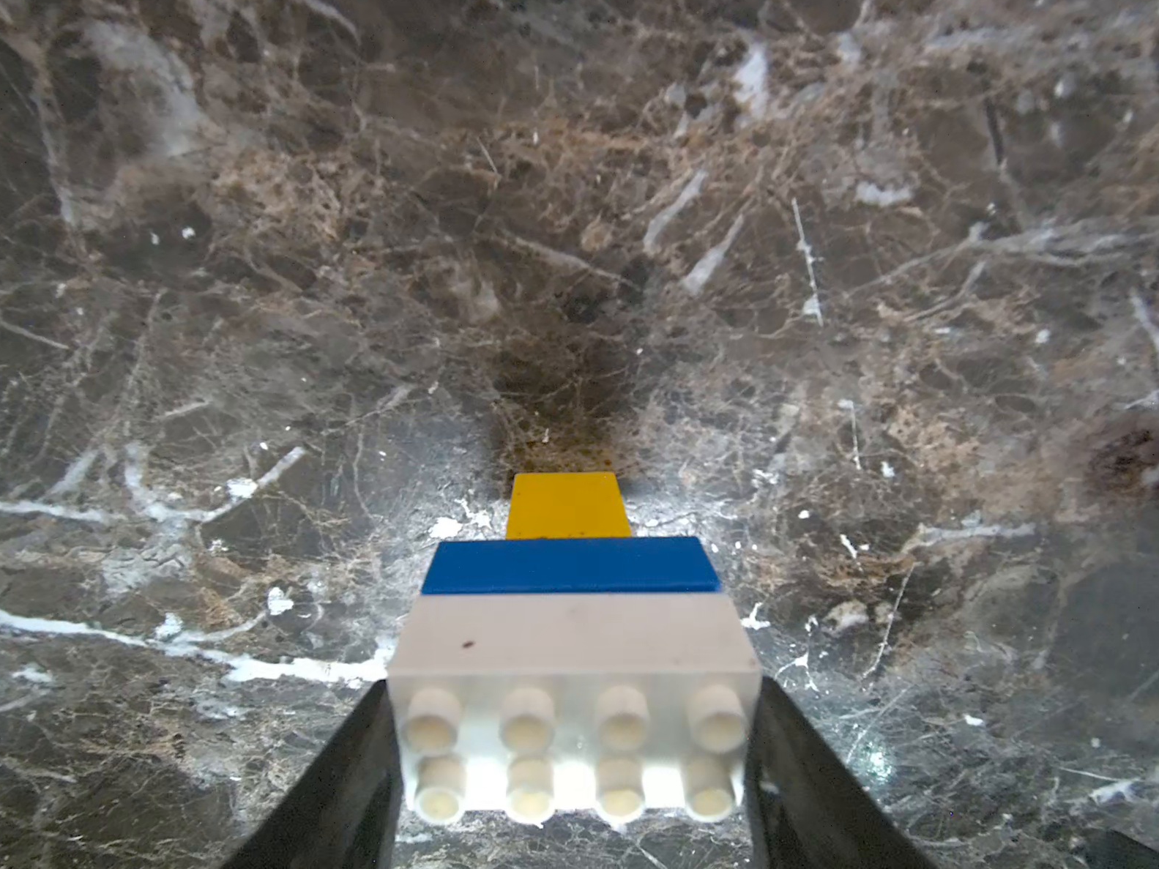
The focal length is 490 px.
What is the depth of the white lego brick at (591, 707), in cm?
8.3
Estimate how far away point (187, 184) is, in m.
0.129
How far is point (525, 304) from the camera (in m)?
0.141
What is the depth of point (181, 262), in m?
0.135
